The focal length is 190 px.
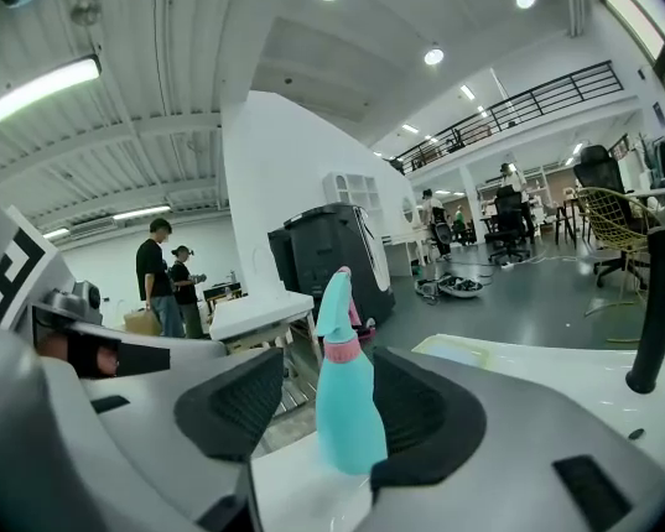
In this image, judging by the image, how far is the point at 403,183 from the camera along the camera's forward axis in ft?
12.692

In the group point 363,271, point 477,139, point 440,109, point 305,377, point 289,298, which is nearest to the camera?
point 289,298

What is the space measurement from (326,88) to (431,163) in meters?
3.896

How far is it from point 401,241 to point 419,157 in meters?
4.804

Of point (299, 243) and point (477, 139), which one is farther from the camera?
point (477, 139)

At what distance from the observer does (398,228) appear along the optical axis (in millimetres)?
3389

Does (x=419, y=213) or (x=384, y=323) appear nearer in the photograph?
(x=384, y=323)

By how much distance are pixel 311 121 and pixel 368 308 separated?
3.203m

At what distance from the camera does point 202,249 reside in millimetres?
3945

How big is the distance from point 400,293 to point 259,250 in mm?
1621

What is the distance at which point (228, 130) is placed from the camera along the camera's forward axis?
1.323 metres

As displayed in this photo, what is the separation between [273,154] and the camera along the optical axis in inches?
88.17

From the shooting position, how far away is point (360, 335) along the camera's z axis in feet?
4.125

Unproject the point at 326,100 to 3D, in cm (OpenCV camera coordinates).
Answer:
(-16.1, -531.0, 476.8)

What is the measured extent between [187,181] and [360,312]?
362.3 cm

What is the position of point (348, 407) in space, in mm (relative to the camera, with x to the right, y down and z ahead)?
(15, 124, 143)

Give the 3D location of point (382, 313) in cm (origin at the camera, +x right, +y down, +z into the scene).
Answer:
(39.6, 38.2, 145.4)

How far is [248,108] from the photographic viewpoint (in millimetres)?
1385

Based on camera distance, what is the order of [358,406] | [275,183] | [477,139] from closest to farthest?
[358,406] → [275,183] → [477,139]

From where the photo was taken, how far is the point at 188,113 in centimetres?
135.5

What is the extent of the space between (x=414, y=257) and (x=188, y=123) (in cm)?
393.6

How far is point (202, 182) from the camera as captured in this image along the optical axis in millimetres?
2800
